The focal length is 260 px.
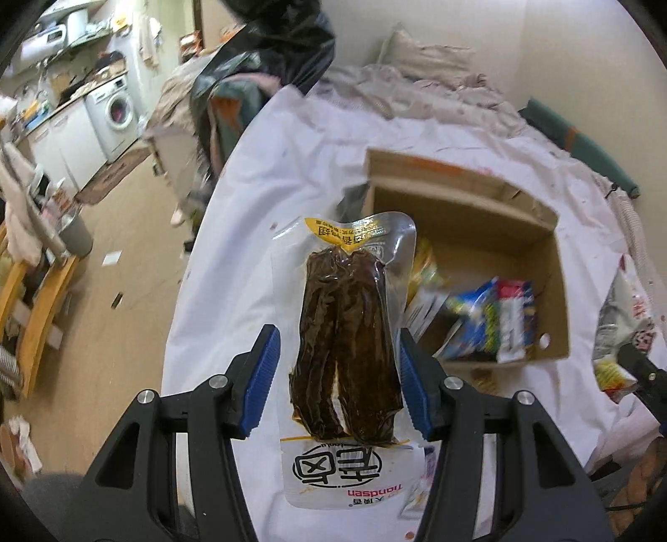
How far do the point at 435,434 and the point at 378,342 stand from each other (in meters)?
0.046

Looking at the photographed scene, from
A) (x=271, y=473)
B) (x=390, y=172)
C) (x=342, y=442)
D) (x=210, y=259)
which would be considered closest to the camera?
(x=342, y=442)

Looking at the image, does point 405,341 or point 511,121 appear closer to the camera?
point 405,341

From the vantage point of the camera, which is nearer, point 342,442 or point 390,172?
point 342,442

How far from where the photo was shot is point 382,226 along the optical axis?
12.1 cm

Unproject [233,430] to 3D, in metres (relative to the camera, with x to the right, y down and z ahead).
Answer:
(-0.030, 0.048, 0.062)

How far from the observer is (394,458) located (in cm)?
9.4

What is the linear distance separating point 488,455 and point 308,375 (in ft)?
0.949

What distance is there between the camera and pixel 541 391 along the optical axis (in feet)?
0.839

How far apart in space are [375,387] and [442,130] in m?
0.873

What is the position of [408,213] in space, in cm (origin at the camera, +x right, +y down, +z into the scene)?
(9.2, -7.1, 30.2)

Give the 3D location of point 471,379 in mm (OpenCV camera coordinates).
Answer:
(178, 140, 278)

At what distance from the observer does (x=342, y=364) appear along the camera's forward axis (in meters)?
0.103

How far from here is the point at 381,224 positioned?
0.122 m

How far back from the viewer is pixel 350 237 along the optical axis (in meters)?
0.121

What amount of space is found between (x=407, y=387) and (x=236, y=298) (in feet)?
0.975

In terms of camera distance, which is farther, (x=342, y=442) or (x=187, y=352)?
(x=187, y=352)

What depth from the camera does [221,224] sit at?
1.207 feet

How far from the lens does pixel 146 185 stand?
133.5 cm

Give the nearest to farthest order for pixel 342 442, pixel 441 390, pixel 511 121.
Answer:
pixel 441 390 → pixel 342 442 → pixel 511 121

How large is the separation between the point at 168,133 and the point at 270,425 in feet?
2.721

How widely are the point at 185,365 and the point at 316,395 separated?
0.259 meters

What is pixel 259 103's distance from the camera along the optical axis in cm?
44.3
